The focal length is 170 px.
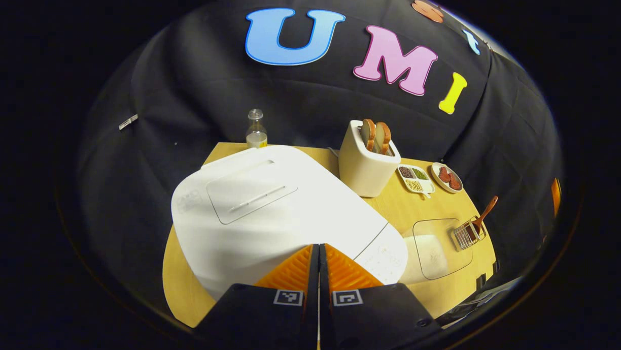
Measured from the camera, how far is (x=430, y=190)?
49.8 cm

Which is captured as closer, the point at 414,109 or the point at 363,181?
the point at 363,181

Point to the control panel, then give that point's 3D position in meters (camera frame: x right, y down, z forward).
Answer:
[385,252], at (0.082, 0.097, 0.147)

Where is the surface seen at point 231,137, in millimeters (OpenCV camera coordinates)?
(-319, -172, 586)

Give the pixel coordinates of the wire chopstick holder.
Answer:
(467,234)

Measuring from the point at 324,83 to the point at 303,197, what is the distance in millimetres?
474

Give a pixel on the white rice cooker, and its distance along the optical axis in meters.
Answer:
(275, 209), 0.185 meters

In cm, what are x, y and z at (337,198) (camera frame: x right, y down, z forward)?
(3.4, 3.5, 20.6)

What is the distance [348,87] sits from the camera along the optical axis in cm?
48.9

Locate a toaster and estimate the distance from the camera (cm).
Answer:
[364, 162], 36.9 cm

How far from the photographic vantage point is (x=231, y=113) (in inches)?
19.80

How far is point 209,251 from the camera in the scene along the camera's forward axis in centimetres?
13.3

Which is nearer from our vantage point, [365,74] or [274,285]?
[274,285]

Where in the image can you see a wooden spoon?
(488, 208)

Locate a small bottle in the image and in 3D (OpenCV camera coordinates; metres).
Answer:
(256, 129), at (-0.141, -0.133, 0.390)

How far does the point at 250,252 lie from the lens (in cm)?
14.2

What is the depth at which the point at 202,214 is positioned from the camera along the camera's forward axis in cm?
16.3

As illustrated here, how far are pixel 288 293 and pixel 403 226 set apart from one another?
1.426ft

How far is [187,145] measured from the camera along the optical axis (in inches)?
22.02

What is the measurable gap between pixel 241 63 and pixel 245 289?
1.939 feet

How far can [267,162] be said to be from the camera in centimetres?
24.5

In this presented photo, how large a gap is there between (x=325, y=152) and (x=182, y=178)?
0.75 meters

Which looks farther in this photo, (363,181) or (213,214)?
(363,181)
